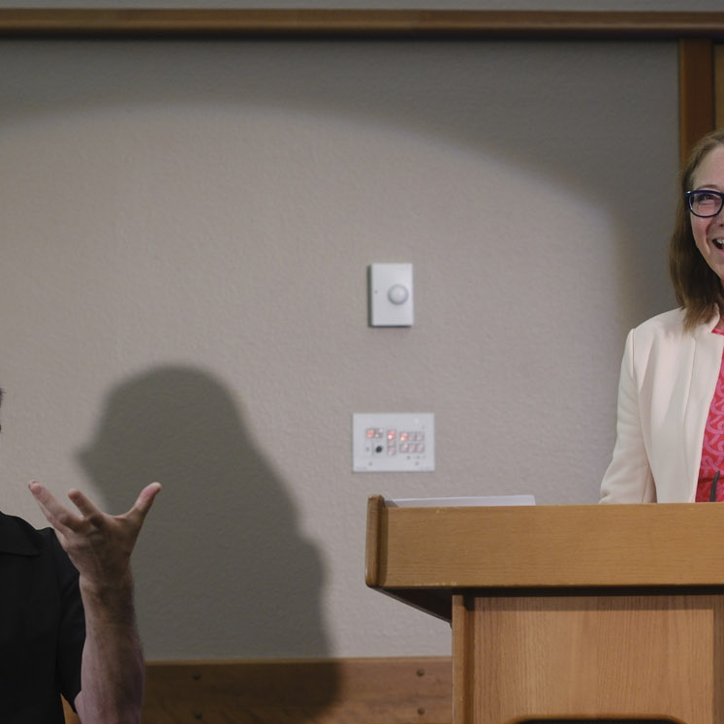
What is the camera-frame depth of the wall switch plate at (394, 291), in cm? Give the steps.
Edges: (391, 263), (391, 327)
Real size across the view ≈ 12.2 cm
Size in the image = 327 - 263 = 64 px
Focal length ≈ 4090 px
Distance from the camera = focal length × real size / size in the image = 4090 × 12.2 / 64 = 779.7 cm
